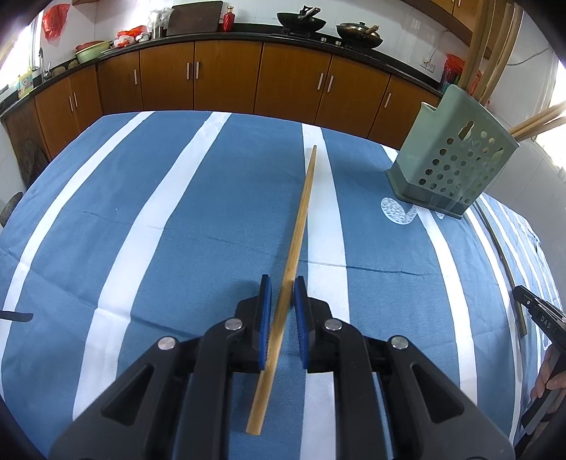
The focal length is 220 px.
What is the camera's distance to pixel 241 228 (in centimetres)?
15.5

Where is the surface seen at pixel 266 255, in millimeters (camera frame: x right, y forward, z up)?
(-11, 144, -16)

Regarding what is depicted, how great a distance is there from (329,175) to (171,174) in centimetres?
15.6

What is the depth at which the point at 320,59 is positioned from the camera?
2.974ft

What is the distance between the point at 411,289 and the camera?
14.6cm

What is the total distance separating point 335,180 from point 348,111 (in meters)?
1.216

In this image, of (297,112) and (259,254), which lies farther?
(297,112)

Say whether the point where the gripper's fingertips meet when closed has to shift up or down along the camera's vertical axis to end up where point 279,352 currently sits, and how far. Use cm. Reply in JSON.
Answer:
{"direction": "down", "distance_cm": 3.2}

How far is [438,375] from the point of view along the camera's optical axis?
45 mm

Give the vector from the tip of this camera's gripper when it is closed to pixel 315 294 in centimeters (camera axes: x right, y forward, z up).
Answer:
(2.1, 0.2, -0.5)

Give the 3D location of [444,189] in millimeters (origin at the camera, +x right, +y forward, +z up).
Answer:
(190, 200, 49)

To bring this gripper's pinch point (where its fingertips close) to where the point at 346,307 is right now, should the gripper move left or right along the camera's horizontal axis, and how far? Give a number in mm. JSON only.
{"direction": "right", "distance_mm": 41}

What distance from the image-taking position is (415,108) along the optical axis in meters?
1.066

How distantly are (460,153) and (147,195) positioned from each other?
0.304 meters

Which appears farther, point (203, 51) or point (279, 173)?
point (203, 51)

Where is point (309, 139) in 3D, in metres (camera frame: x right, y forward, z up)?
(0.035, 0.261, 0.117)

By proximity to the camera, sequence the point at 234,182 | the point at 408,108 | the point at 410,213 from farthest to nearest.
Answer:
1. the point at 408,108
2. the point at 410,213
3. the point at 234,182

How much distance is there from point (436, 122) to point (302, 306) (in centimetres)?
20.3

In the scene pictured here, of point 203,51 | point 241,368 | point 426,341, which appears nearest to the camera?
point 241,368

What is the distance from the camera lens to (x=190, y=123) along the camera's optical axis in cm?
24.7

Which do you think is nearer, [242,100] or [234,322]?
[234,322]

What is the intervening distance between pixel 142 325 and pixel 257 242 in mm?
94

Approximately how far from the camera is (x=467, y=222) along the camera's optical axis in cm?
23.0

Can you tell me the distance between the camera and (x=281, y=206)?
17.6 centimetres

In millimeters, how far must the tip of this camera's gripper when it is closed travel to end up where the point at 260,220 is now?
56

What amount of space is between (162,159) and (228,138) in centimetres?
8.1

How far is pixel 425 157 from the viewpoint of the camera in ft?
0.578
